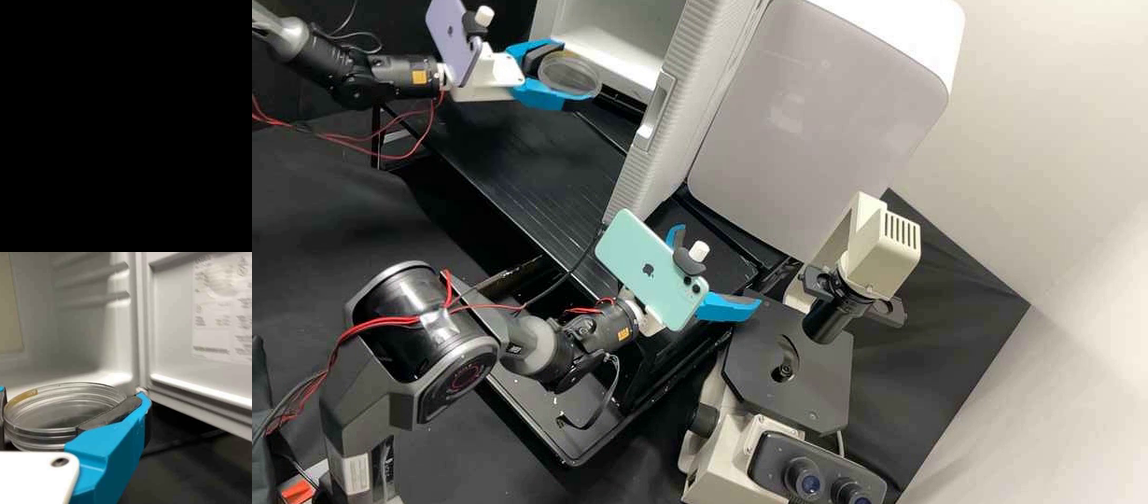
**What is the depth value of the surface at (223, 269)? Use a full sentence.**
Along the camera's viewing axis, the surface at (223, 269) is 239 millimeters out.

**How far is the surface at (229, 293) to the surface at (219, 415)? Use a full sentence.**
A string stretched from the surface at (229, 293) to the surface at (219, 415) would measure 142 millimeters.

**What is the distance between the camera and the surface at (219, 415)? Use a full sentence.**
The distance from the camera to the surface at (219, 415) comes out to 285 millimeters.

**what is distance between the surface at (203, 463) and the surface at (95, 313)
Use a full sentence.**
The distance of the surface at (203, 463) from the surface at (95, 313) is about 317 millimeters.

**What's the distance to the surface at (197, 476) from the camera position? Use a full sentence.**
Relative to the camera, the surface at (197, 476) sits at a depth of 272 millimeters.

